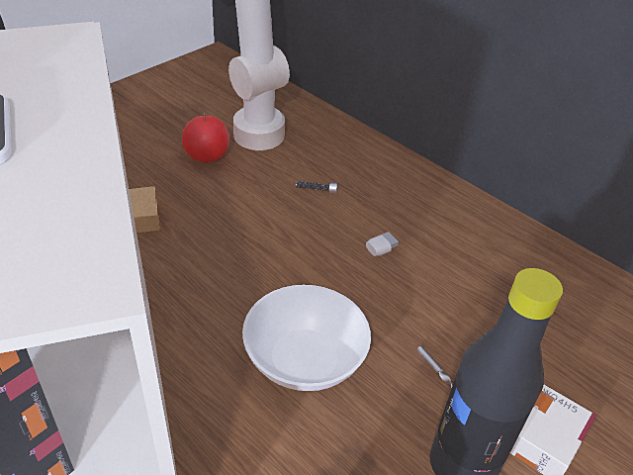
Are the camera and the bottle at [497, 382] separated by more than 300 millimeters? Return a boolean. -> True
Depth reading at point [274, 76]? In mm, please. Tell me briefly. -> About 853 millimeters from the camera.
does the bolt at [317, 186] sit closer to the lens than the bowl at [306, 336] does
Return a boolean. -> False
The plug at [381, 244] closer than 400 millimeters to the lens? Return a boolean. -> False
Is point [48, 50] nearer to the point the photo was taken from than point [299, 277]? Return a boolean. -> True
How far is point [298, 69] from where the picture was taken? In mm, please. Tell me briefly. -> About 1029 millimeters.
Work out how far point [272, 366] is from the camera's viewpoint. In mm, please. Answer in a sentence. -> Its depth is about 645 millimeters.
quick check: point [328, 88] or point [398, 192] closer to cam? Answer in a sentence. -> Point [398, 192] is nearer.
